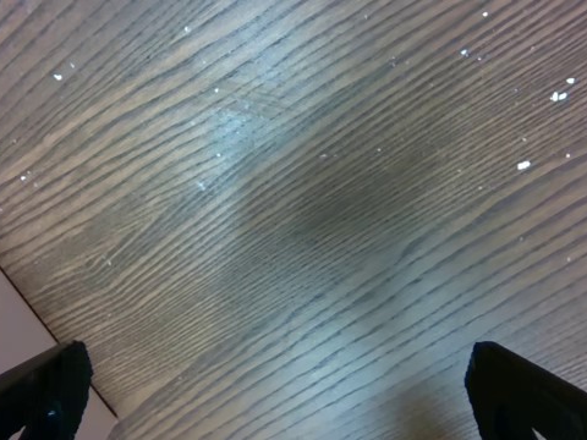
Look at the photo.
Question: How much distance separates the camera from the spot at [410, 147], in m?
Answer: 0.222 meters

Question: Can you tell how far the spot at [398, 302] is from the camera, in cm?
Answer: 24.6 centimeters

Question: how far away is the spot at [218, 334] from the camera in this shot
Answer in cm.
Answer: 25.4 centimeters

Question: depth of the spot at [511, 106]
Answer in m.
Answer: 0.216 meters

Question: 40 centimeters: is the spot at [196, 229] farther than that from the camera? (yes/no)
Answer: no

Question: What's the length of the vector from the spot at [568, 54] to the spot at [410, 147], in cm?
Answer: 9.0 centimeters

